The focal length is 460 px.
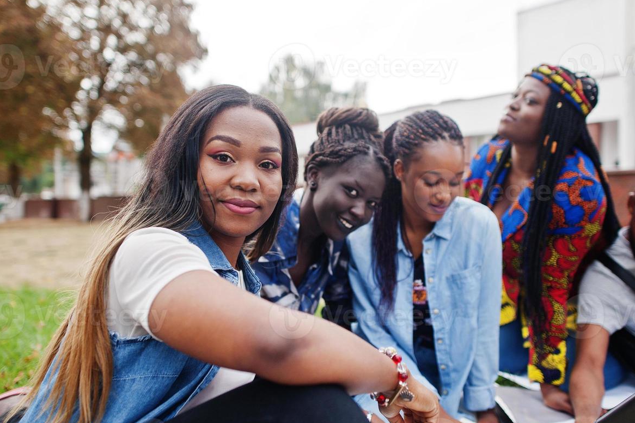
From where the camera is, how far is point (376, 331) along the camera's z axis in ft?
7.47

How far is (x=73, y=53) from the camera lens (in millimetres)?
14240

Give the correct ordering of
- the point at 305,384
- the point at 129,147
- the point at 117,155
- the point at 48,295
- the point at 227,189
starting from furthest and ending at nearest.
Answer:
the point at 117,155
the point at 129,147
the point at 48,295
the point at 227,189
the point at 305,384

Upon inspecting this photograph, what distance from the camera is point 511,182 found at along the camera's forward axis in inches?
114

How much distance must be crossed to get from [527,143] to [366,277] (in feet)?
4.40

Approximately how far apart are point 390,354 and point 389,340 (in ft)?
3.31

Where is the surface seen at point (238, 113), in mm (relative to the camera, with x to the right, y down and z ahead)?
(-237, -295, 1389)

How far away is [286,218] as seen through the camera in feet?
7.29

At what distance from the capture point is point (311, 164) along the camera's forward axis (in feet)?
7.66

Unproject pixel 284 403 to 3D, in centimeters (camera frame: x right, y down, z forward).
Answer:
(-7, 42, 102)

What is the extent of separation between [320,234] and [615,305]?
1647mm

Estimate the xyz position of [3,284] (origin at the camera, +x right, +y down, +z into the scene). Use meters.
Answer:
(-4.08, 0.95, 6.12)

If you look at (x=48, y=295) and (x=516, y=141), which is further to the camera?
(x=48, y=295)

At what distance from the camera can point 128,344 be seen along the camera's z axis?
3.64 ft

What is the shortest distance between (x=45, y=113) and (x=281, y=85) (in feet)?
49.0

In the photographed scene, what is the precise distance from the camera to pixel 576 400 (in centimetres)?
226

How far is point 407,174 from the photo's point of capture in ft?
7.55

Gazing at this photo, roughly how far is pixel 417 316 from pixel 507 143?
137 cm

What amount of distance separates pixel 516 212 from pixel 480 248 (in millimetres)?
591

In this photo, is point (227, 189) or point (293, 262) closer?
point (227, 189)

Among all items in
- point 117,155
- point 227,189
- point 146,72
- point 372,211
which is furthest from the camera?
point 117,155

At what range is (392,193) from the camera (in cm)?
244

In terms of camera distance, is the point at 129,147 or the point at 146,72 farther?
the point at 129,147
